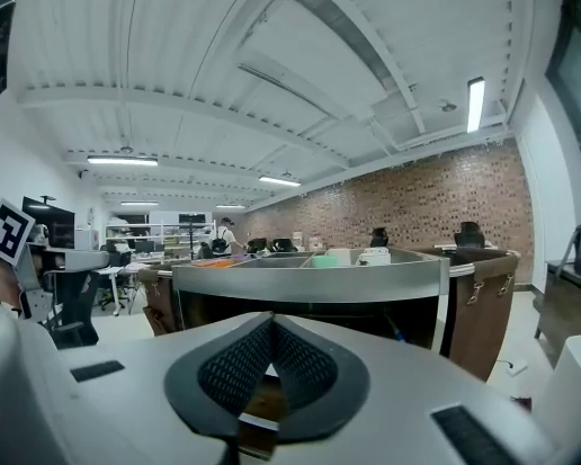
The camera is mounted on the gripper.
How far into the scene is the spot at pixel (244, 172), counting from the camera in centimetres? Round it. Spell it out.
Three hundred seventy-seven centimetres

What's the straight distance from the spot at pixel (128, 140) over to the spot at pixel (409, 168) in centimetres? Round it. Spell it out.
Five hundred four centimetres

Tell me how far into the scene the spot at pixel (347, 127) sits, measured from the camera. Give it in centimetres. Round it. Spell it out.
Two hundred fifty-two centimetres

